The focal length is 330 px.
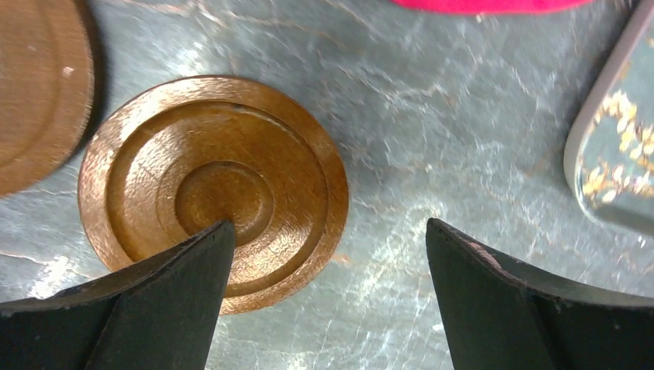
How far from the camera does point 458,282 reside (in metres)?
0.11

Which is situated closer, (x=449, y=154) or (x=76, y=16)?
(x=76, y=16)

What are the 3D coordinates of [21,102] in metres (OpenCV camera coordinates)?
(-0.110, -0.030, 0.117)

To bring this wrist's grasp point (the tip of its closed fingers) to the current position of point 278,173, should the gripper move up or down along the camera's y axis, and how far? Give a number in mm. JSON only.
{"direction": "up", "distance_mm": 24}

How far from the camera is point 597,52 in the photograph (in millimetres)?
164

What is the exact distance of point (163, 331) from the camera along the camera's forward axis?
8.7 cm

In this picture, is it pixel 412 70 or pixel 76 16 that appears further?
pixel 412 70

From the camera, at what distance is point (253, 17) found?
0.13 metres

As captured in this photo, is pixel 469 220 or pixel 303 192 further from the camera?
pixel 469 220

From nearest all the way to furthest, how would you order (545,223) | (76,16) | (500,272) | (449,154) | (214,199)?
(500,272) → (76,16) → (214,199) → (449,154) → (545,223)

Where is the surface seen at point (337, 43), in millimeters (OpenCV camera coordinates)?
(2, -59, 138)

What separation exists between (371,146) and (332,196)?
30mm

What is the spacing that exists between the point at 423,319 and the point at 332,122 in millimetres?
134

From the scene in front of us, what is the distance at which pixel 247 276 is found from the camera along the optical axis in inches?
6.29

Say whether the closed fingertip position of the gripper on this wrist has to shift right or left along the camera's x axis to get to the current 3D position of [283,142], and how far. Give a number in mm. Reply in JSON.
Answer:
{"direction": "left", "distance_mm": 19}

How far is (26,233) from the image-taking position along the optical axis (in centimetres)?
13.7

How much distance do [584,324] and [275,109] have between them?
119mm

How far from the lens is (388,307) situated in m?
0.19

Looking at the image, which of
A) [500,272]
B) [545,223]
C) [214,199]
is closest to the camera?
[500,272]

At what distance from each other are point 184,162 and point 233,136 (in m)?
0.02

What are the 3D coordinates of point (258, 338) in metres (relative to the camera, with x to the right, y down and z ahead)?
(-0.040, 0.083, 0.181)

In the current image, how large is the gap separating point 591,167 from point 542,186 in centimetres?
2.9

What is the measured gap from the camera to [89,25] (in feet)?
0.39

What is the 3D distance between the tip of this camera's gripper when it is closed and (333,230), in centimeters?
1.4

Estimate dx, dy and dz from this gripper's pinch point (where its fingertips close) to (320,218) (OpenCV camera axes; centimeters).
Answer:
(-0.4, -0.3, 0.9)

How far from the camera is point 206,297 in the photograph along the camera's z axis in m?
0.12

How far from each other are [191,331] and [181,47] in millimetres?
102
